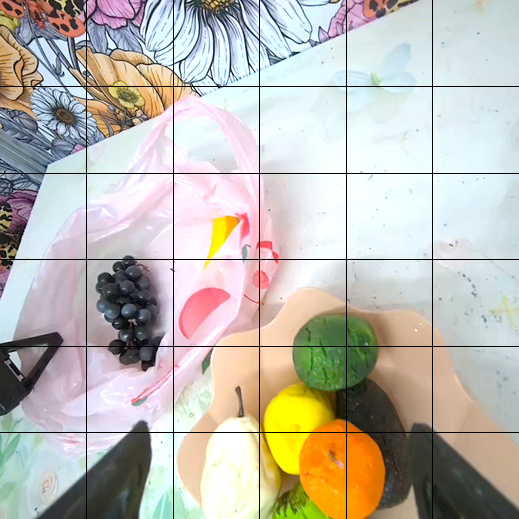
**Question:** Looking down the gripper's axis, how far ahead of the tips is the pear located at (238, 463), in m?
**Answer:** 0.072

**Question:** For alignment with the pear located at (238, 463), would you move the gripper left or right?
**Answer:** left

